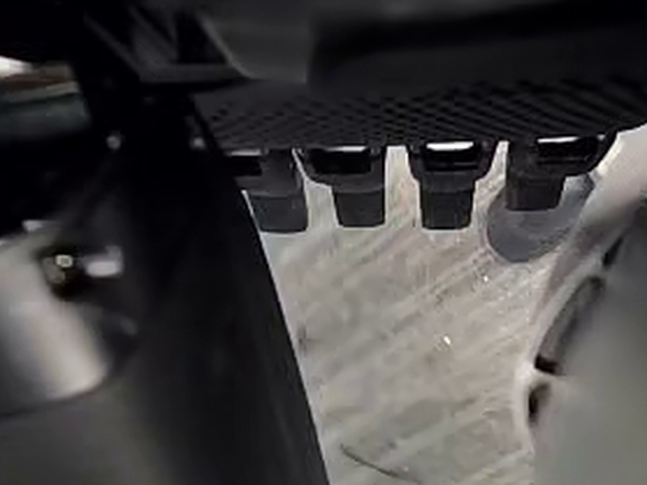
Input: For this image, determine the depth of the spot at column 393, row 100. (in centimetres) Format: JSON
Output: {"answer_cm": 7.3}
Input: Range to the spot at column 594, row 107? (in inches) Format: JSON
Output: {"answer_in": 2.9}
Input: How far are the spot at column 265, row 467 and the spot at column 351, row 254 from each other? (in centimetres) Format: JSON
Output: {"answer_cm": 61.9}
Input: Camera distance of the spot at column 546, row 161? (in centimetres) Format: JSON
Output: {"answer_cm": 11.2}
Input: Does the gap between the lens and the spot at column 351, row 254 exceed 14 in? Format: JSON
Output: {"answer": true}
